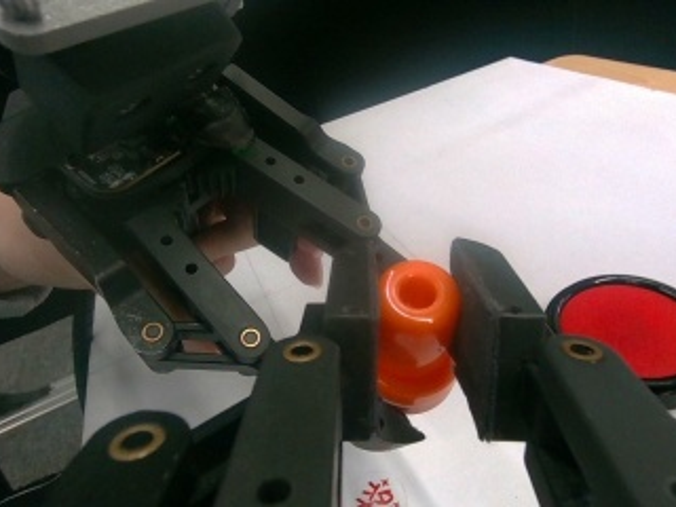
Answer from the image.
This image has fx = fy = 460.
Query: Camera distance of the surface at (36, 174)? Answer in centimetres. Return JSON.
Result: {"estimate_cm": 12.1}
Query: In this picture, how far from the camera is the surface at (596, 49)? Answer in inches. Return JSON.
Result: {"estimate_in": 36.0}
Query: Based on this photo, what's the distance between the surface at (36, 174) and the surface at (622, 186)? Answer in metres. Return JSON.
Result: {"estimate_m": 0.317}
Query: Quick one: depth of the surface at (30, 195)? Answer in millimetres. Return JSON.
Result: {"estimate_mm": 120}
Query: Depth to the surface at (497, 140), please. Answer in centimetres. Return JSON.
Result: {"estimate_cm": 38.6}
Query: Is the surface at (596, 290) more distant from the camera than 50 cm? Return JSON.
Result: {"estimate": false}
